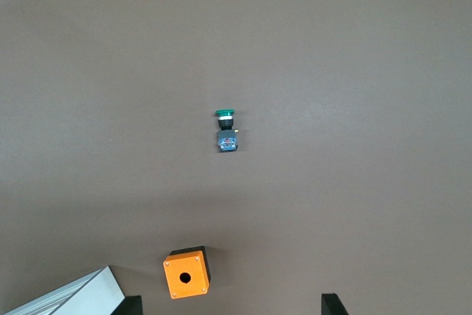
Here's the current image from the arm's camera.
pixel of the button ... column 225, row 130
